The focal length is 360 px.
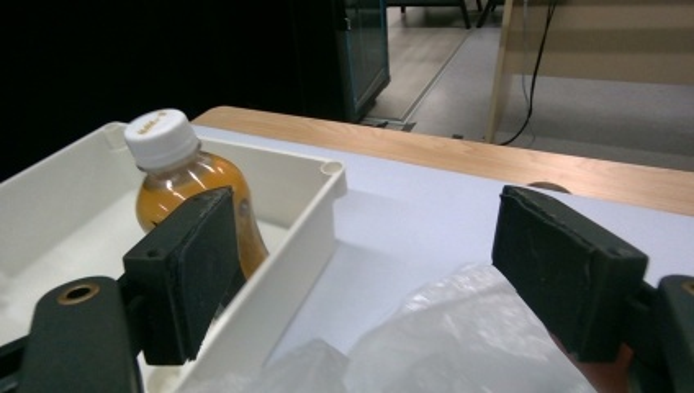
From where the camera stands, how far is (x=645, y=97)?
1695 millimetres

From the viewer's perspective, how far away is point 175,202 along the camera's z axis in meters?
0.177

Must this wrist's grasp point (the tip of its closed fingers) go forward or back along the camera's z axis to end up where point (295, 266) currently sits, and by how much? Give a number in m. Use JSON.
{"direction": "forward", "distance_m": 0.131}

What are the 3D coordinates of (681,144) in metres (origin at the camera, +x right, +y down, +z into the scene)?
(1.327, -0.202, 1.400)

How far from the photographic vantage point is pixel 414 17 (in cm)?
336.5

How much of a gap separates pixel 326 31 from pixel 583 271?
1458 mm

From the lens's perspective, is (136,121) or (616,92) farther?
(616,92)

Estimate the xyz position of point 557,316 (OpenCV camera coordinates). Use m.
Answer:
(0.046, 0.027, 0.078)

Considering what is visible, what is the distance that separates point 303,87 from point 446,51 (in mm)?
1510

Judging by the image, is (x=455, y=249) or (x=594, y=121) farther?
(x=594, y=121)

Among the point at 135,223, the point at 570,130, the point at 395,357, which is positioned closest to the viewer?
the point at 395,357

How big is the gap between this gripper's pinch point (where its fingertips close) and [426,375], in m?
0.153

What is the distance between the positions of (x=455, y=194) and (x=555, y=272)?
284mm

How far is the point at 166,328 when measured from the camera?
0.224ft

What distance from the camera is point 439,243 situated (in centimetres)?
30.9

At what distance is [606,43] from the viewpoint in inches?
45.26

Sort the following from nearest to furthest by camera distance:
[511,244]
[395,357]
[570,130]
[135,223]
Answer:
[511,244] → [395,357] → [135,223] → [570,130]

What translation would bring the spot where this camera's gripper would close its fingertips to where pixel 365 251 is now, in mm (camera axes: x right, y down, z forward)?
(8, 42, 200)

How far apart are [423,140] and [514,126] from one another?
140.1cm

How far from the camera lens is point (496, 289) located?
253 millimetres

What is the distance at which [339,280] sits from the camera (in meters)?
0.291

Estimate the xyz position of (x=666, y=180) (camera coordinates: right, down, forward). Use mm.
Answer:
(321, -15, 353)

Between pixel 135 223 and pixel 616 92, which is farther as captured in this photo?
pixel 616 92

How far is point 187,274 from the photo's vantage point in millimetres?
70

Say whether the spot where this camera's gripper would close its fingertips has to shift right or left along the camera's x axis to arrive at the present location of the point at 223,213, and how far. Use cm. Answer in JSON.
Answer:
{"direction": "left", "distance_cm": 4.0}

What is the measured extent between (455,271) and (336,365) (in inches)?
4.62

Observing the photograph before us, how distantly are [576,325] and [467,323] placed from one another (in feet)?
0.599
